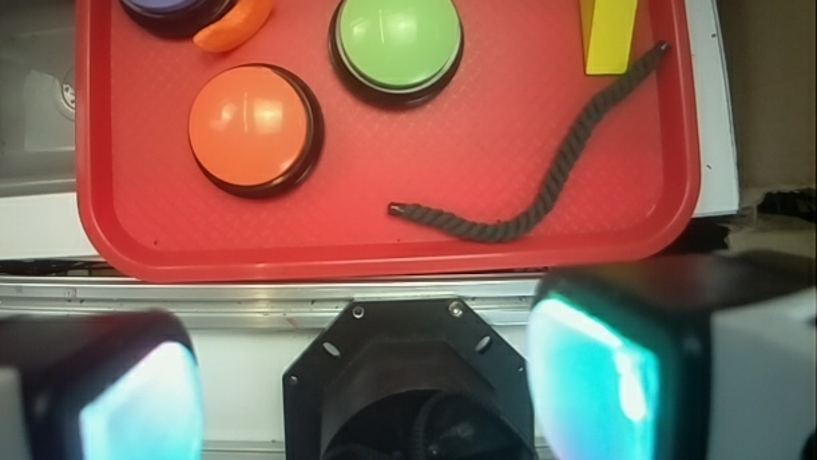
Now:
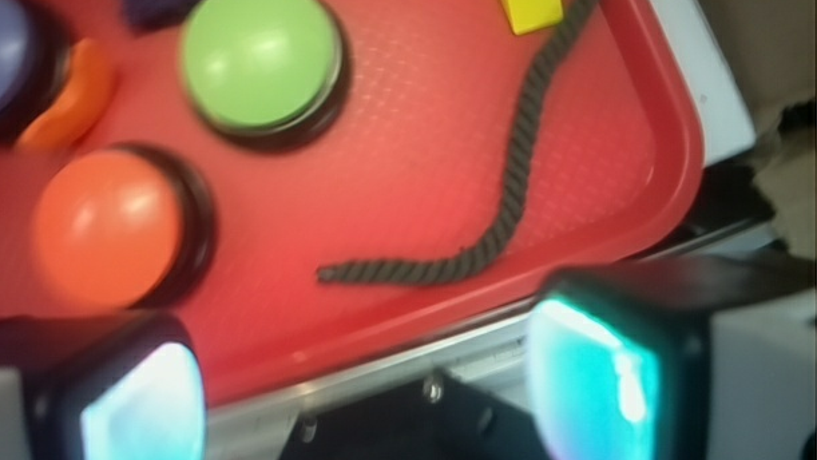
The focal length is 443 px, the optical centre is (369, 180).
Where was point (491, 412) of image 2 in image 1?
[489, 339]
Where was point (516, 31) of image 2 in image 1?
[588, 72]
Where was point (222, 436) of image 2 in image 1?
[286, 303]
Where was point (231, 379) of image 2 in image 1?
[302, 266]
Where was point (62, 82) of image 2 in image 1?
[230, 2]
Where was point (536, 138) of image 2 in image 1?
[579, 156]
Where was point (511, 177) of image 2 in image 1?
[552, 179]
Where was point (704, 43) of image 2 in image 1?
[723, 124]
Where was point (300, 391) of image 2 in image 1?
[355, 285]
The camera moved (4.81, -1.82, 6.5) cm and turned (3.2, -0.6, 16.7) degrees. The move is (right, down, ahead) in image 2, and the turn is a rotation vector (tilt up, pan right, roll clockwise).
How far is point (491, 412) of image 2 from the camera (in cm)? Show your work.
Match in image 1: (489, 339)
Lens distortion: small
With the camera's turn undone = (489, 339) rotated by (-3.2, 0.6, -16.7) degrees = (542, 325)
Shift in y = 325 - 412 = -87 px
Pixels from centre = 325 - 180 = 145 px
Depth = (focal length × move down - pixels from centre × move ahead) / shift = (443 × (-1.82) - 145 × 6.5) / (-87) = (-806.26 - 942.5) / (-87) = -1748.76 / (-87) = 20.1 cm
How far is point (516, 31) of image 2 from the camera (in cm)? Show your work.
Match in image 1: (588, 72)
Lens distortion: small
With the camera's turn undone = (588, 72) rotated by (-3.2, 0.6, -16.7) degrees = (554, 39)
Shift in x = 554 - 516 = 38 px
Pixels from centre = 554 - 369 = 185 px
Depth = (focal length × move right - pixels from centre × move ahead) / shift = (443 × 4.81 - 185 × 6.5) / 38 = (2130.83 - 1202.5) / 38 = 928.33 / 38 = 24.4 cm
